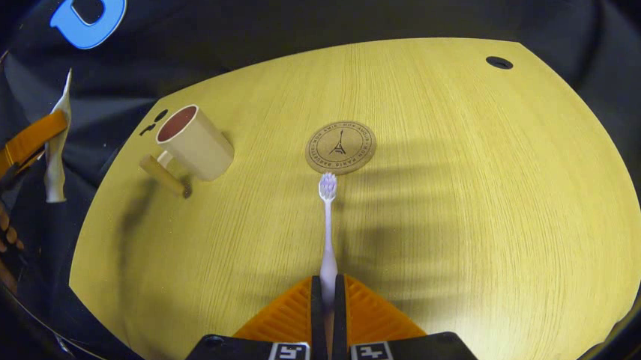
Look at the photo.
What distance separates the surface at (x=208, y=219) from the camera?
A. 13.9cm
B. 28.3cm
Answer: B. 28.3cm
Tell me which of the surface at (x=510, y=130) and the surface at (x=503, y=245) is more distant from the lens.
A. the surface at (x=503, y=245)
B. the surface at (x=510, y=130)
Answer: B. the surface at (x=510, y=130)
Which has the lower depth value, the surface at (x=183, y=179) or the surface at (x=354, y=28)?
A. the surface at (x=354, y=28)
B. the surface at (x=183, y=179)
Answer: B. the surface at (x=183, y=179)
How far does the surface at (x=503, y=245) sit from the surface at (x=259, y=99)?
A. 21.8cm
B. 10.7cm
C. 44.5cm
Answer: C. 44.5cm
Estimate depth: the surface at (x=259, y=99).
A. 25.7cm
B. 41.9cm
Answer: B. 41.9cm
